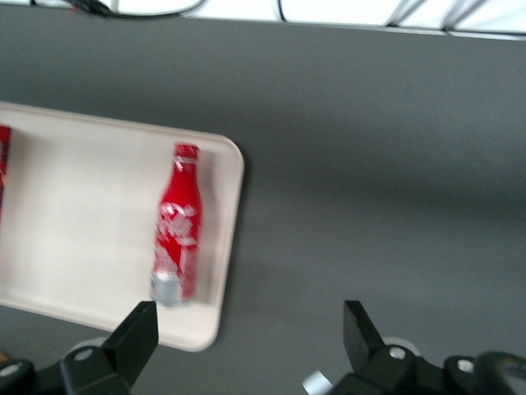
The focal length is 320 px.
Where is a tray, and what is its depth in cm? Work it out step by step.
Position in the image: (88, 176)
Edges: (93, 326), (124, 122)
Apparent span = sqrt((124 - 93)^2 + (326 - 122)^2) = 206 px
Physical span ≈ 27.5 cm
Depth = focal length * physical span / apparent span = 320 * 27.5 / 206 = 42.7 cm
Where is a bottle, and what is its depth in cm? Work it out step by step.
Position in the image: (179, 214)
Edges: (171, 306), (185, 143)
Apparent span = sqrt((185 - 171)^2 + (306 - 143)^2) = 164 px
Physical span ≈ 18.7 cm
Depth = focal length * physical span / apparent span = 320 * 18.7 / 164 = 36.5 cm
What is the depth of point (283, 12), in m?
0.39
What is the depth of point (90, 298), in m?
0.42
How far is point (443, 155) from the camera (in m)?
0.37
